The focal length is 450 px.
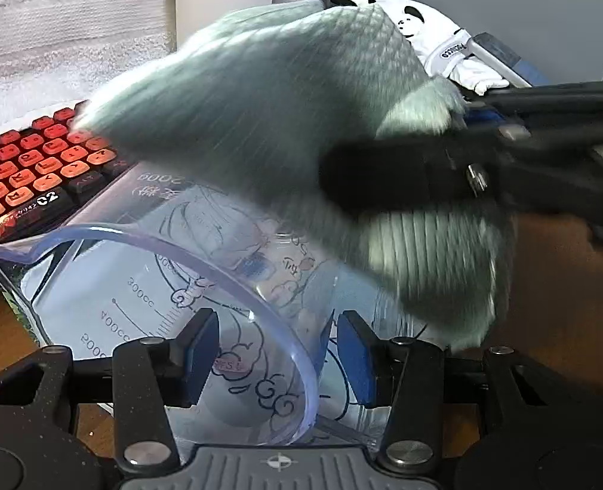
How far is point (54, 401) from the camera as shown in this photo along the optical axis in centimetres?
6.7

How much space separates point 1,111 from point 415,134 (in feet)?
1.011

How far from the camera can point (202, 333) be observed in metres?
0.113

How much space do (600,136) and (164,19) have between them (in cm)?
39.1

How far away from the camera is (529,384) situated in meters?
0.075

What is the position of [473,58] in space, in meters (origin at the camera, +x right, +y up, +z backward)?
(0.163, 0.170, -0.365)

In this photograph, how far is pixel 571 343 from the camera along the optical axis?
0.592ft

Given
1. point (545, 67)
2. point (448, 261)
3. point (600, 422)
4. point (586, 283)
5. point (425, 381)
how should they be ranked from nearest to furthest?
point (600, 422) < point (425, 381) < point (448, 261) < point (586, 283) < point (545, 67)

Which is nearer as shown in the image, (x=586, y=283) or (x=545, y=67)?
(x=586, y=283)

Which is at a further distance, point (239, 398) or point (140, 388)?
point (239, 398)

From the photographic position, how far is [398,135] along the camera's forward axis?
10.3cm

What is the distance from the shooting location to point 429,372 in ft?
0.275

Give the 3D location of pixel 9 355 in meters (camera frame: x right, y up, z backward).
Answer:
(-0.121, -0.049, -0.153)

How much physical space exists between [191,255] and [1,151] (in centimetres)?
21.6

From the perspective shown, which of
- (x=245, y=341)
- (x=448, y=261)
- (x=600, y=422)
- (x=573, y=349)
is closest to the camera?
(x=600, y=422)

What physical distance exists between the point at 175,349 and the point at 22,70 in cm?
29.9

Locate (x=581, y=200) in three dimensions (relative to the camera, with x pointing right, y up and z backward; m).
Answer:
(0.057, 0.008, -0.078)

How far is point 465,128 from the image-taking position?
102 millimetres

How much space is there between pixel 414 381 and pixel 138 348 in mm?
59

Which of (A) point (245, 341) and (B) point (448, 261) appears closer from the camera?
(B) point (448, 261)

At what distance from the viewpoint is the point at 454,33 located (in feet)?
1.223

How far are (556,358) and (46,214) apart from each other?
0.258m

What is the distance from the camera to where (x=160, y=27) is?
1.195 feet
